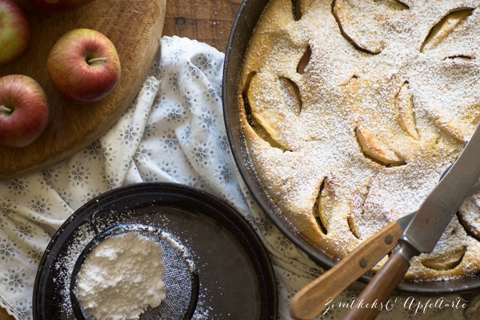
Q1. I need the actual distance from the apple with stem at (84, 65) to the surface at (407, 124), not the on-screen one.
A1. 292 mm

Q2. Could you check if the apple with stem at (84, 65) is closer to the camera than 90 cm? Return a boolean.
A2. true

